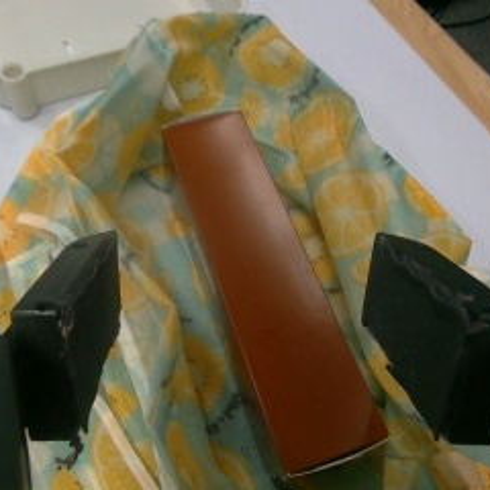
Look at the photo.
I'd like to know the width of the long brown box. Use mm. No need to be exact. 47 mm
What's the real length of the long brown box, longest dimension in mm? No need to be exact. 183 mm
